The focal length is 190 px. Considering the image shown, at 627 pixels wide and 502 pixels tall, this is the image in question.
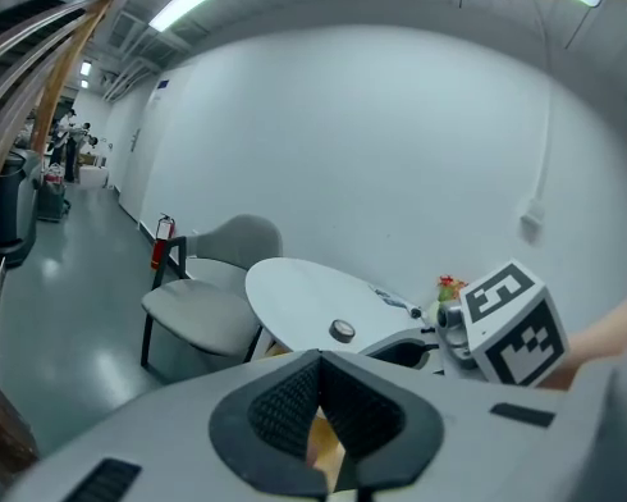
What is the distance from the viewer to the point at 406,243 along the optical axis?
761mm

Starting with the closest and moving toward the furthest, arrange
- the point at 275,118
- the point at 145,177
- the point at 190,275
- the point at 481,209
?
the point at 481,209 < the point at 275,118 < the point at 190,275 < the point at 145,177

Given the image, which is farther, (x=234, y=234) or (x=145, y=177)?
(x=145, y=177)

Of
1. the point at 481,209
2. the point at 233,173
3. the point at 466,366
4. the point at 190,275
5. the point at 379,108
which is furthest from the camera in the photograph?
the point at 190,275

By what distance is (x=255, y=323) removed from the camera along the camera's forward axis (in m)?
0.760

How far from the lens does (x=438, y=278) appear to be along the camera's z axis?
70.8 cm

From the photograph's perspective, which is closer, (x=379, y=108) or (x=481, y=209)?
(x=481, y=209)

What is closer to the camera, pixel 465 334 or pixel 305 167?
pixel 465 334

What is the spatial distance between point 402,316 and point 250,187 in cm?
102.6

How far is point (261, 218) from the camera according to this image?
948 mm

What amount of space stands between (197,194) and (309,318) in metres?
1.393

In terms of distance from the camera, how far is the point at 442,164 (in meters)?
0.682

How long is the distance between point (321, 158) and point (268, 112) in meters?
0.529

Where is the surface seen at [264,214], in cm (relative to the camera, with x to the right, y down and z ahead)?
(-27.4, -20.4, 104.8)

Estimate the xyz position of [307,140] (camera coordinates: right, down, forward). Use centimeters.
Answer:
(-3.1, -57.7, 92.8)

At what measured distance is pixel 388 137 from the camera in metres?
0.766

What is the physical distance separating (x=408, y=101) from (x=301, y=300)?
38.40 inches

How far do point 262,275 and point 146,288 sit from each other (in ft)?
4.394

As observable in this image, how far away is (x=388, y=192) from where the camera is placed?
78.1 centimetres

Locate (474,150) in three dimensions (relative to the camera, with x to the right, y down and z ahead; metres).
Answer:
(0.673, -0.428, 0.619)

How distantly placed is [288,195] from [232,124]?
755 millimetres

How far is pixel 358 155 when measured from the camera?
2.705 ft

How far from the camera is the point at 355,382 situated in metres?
0.069
